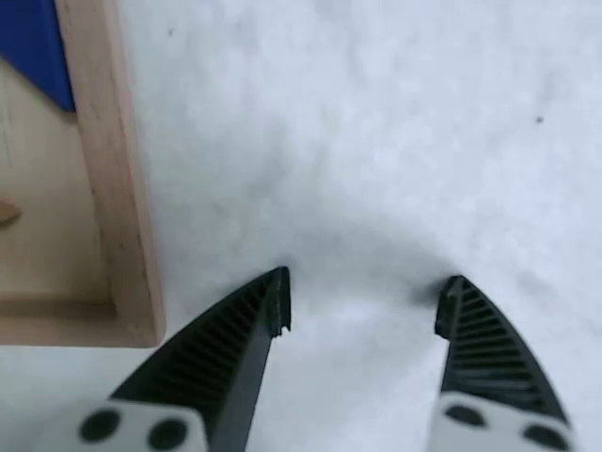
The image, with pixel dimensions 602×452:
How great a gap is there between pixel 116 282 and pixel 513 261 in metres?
0.107

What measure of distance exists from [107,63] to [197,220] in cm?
4.2

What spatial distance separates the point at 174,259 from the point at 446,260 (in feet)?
0.247

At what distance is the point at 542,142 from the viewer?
105 mm

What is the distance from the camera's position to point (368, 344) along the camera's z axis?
12.8 centimetres

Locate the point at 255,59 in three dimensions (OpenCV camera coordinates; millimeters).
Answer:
(-13, -39, 99)

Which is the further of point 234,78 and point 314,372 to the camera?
point 314,372

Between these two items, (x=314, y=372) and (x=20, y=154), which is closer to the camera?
(x=20, y=154)

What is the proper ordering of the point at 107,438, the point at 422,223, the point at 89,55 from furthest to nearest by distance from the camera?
1. the point at 422,223
2. the point at 89,55
3. the point at 107,438

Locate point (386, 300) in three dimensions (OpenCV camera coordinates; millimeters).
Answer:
(22, 21, 122)

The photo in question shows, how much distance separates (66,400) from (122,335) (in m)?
0.042

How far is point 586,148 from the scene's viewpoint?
0.105 metres

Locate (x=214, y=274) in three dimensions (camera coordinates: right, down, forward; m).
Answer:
(-0.027, 0.014, 0.120)

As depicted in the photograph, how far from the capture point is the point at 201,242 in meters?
0.116

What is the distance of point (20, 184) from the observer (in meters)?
0.109

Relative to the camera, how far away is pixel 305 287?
0.397 feet

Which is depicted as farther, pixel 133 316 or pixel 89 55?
pixel 133 316

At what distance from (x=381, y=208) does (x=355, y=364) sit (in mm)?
51

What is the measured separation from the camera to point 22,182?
10.9 centimetres

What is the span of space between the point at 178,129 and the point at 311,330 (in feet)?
0.222

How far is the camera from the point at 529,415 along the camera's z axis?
2.92 inches

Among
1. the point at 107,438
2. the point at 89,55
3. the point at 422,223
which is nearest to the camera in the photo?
the point at 107,438

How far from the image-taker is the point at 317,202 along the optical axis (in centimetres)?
11.2
